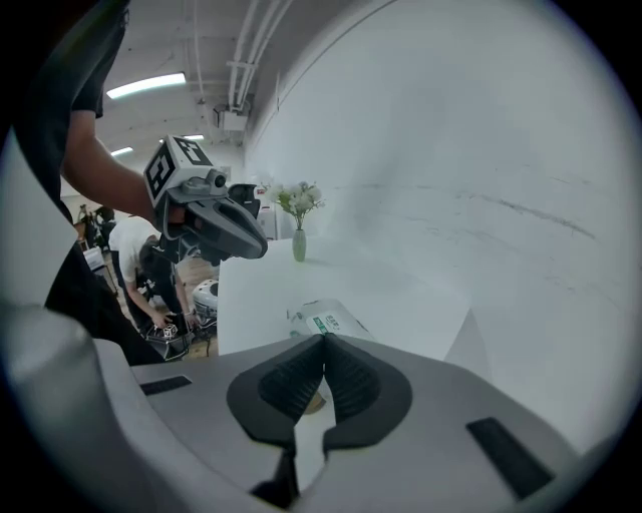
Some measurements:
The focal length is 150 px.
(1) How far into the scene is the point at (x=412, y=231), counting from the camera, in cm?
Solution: 51.7
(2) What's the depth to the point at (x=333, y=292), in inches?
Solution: 18.0
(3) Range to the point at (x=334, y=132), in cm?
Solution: 77.5
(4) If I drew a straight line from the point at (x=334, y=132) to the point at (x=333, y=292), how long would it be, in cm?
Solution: 92.6
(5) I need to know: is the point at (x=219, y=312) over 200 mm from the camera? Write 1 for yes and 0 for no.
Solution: 1
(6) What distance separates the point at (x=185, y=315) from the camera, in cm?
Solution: 118.8
